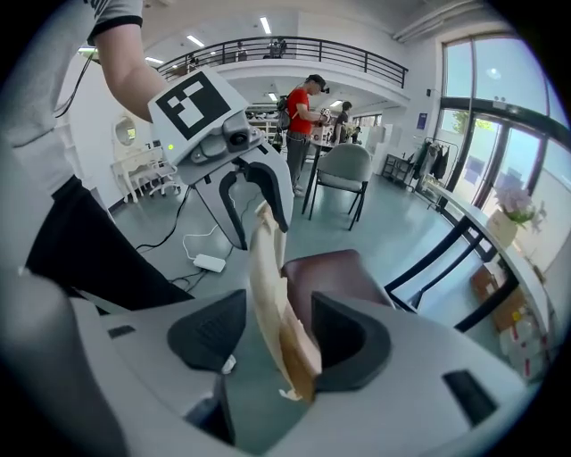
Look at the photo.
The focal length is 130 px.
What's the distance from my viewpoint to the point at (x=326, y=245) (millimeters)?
~1150 mm
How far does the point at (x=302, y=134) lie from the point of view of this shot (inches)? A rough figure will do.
~49 in
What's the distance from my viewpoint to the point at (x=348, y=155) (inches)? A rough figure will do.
~34 in
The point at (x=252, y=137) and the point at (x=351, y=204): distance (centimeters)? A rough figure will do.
~197 cm
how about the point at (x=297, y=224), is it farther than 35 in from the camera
yes
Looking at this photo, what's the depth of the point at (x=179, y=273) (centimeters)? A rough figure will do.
~81 cm
